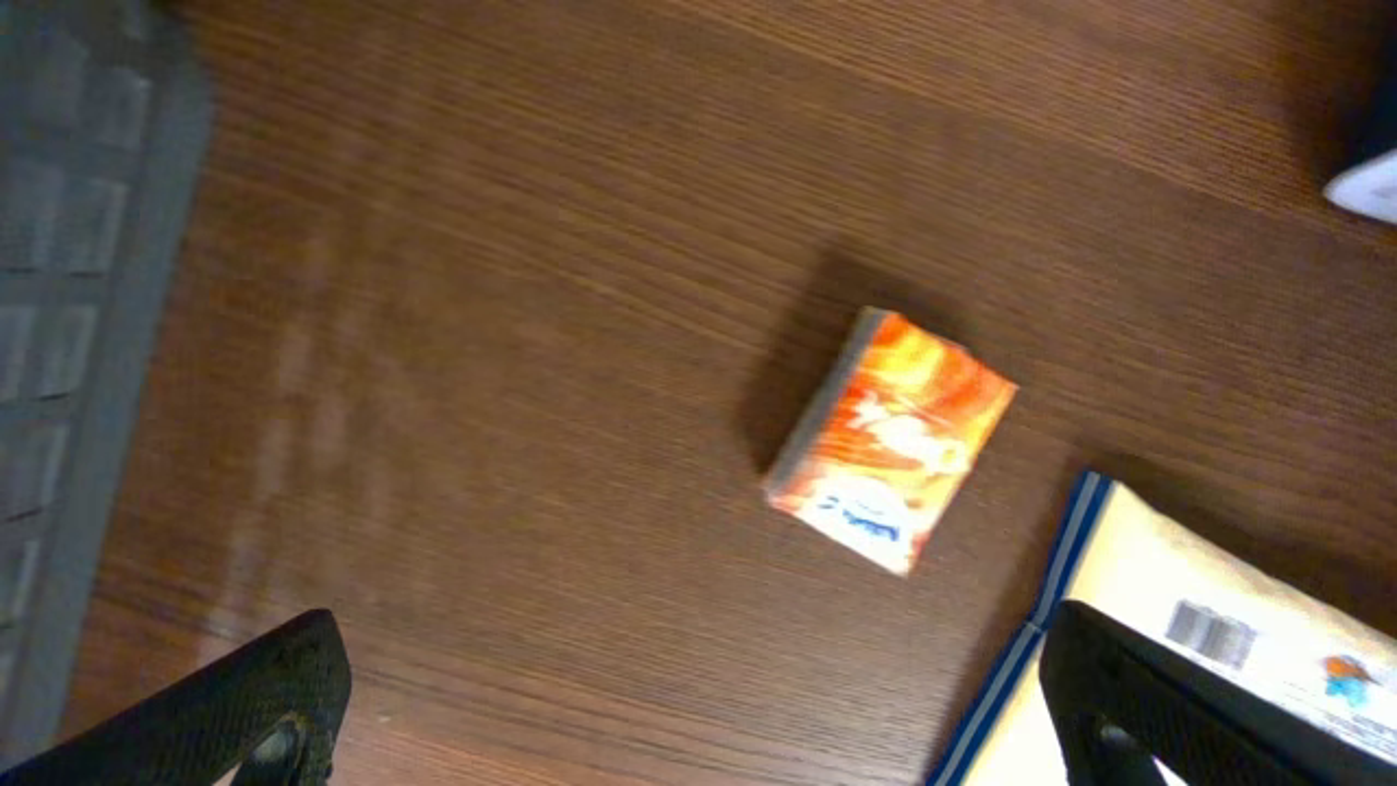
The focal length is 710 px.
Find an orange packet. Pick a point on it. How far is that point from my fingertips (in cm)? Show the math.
Where the fingertips would meet: at (692, 645), depth: about 9.5 cm
Orange packet: at (900, 418), depth: about 22.6 cm
Ahead = object depth - fingertip depth = 22.6 - 9.5 = 13.1 cm
Right of the fingertips: about 6.5 cm
Down from the fingertips: about -2.6 cm
Straight-line distance = sqrt(ahead^2 + right^2 + down^2) = sqrt(13.1^2 + 6.5^2 + (-2.6)^2) = 14.9 cm
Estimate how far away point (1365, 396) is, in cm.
25.7
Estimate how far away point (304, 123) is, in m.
0.249
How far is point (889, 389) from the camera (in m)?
0.225
